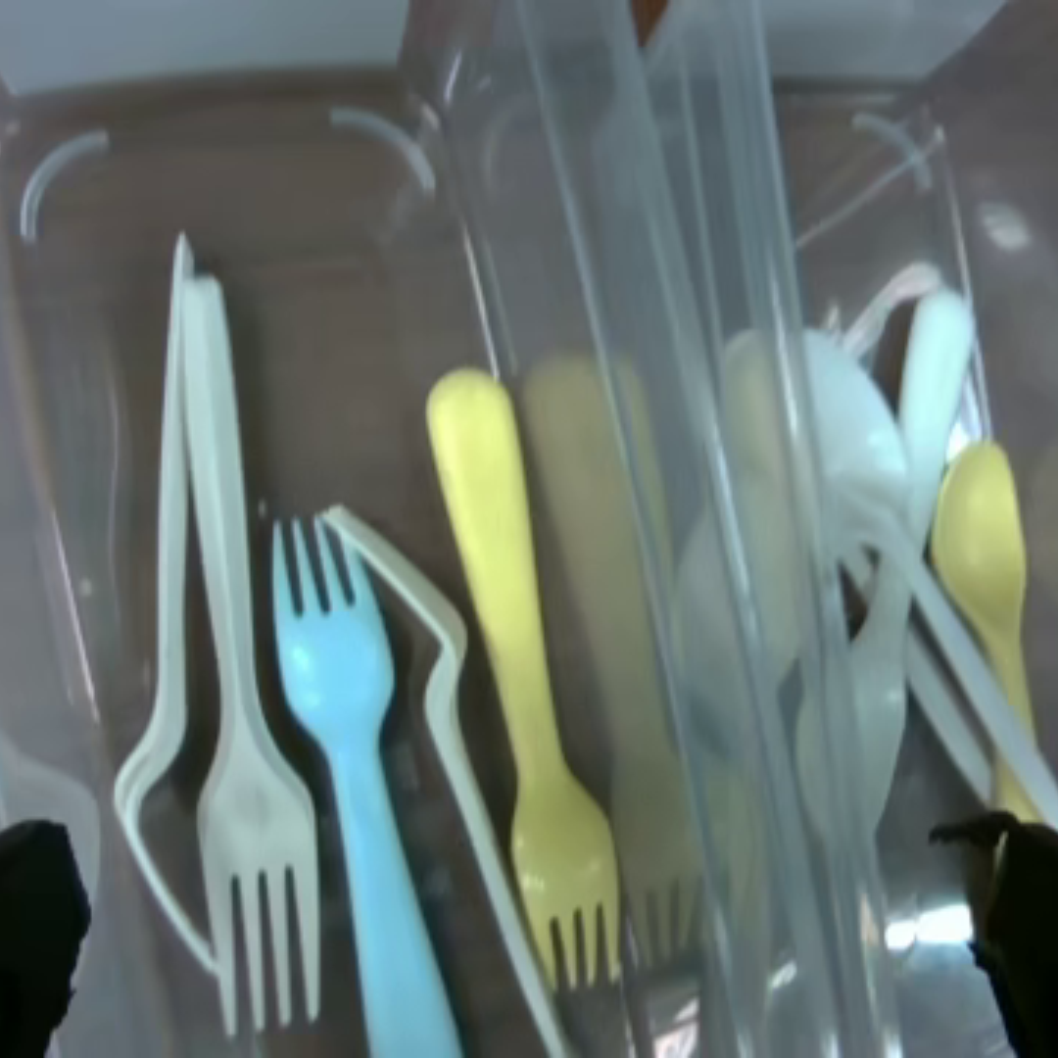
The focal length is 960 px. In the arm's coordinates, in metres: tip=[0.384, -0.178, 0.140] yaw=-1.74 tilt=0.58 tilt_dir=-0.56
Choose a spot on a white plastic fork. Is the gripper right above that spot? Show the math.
White plastic fork: pixel (254, 797)
Where the gripper would land: (389, 710)
Offset right in the image ≈ -0.031 m
Offset up in the image ≈ -0.020 m
Image right, in the arm's axes = (cos(yaw), sin(yaw)) = (cos(-1.74), sin(-1.74)) = (-0.168, -0.986)
Image up, in the arm's axes = (-sin(yaw), cos(yaw)) = (0.986, -0.168)
Move = offset right × image right + offset up × image up = -0.031 × (-0.168, -0.986) + (-0.020) × (0.986, -0.168) = (-0.015, 0.034) m
New position = tip + move = (0.384, -0.178) + (-0.015, 0.034) = (0.369, -0.144) m
Distance to move = √((-0.015)² + 0.034²) = 0.037 m
Lined up (within 0.02 m)? 0.037 ≥ 0.02, so no
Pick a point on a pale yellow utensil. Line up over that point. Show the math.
Pale yellow utensil: pixel (559, 827)
Where the gripper would land: (389, 710)
Offset right in the image ≈ 0.044 m
Offset up in the image ≈ -0.029 m
Image right, in the arm's axes = (cos(yaw), sin(yaw)) = (cos(-1.74), sin(-1.74)) = (-0.168, -0.986)
Image up, in the arm's axes = (-sin(yaw), cos(yaw)) = (0.986, -0.168)
Move = offset right × image right + offset up × image up = 0.044 × (-0.168, -0.986) + (-0.029) × (0.986, -0.168) = (-0.036, -0.039) m
New position = tip + move = (0.384, -0.178) + (-0.036, -0.039) = (0.348, -0.217) m
Distance to move = √((-0.036)² + (-0.039)²) = 0.053 m
Lined up before the move (within 0.02 m)? 0.053 ≥ 0.02, so no
